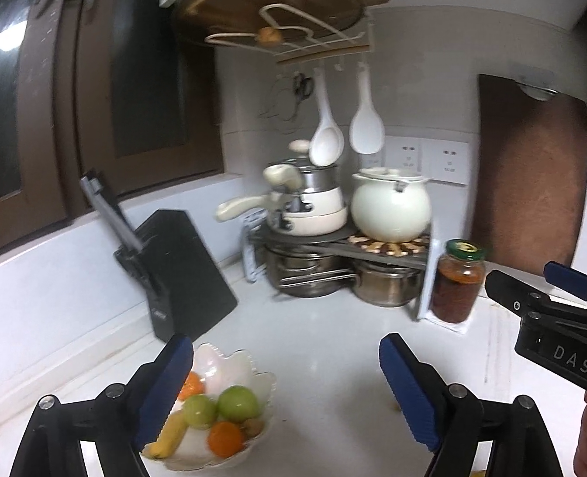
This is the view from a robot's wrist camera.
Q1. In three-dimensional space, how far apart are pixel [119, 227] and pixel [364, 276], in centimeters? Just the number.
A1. 43.6

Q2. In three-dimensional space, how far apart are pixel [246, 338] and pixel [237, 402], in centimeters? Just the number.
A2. 18.6

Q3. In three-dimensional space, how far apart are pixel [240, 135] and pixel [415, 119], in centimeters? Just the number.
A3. 39.9

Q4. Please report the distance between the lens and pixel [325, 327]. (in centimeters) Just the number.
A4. 47.0

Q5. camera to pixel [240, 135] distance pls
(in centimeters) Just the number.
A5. 60.0

